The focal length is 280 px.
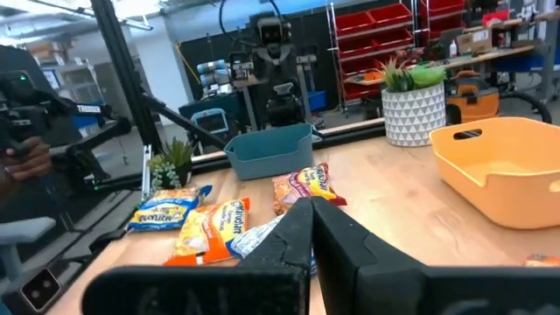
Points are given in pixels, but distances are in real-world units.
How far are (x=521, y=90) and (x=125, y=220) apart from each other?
154.69 inches

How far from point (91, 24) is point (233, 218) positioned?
15.600 feet

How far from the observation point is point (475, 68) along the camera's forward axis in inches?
120.41

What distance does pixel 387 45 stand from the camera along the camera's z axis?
3609mm

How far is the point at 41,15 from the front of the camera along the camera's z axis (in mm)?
3694

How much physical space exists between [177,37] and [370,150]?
178.54 inches

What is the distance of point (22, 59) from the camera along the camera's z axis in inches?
102.16

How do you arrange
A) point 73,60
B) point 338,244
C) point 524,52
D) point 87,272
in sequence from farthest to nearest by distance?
1. point 73,60
2. point 524,52
3. point 87,272
4. point 338,244

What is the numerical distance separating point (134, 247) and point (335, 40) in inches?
148.71

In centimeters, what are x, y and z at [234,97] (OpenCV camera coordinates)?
(-43.4, -57.9, 265.9)

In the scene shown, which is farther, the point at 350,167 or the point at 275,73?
the point at 350,167

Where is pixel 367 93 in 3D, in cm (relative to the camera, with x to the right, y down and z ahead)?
(102.4, -78.1, 334.2)

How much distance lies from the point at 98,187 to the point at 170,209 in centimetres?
39.7

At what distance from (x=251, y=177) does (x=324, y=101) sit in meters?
3.735

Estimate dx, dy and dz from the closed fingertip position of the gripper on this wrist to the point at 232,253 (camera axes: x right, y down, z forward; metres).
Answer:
(-0.074, 0.104, 0.260)

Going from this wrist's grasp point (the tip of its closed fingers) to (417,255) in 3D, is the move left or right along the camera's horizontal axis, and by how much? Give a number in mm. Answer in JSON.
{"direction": "right", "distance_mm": 145}

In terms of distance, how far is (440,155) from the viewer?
46.8cm

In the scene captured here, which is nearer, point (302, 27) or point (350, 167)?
point (350, 167)

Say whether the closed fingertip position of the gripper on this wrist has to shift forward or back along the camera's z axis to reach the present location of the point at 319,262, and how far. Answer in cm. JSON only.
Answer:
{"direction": "back", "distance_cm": 2.1}

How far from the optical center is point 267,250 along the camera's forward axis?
0.211 ft

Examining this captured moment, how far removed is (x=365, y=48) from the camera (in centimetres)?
364.7

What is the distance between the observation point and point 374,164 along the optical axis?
58.0 cm

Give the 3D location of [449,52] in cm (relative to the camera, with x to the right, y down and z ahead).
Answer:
(189.1, -120.8, 316.2)

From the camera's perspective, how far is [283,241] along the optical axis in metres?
0.069

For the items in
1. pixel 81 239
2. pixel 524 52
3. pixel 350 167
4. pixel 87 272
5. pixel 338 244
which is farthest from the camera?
pixel 524 52

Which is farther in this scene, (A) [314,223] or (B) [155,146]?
(B) [155,146]

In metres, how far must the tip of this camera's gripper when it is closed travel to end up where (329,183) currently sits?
0.444
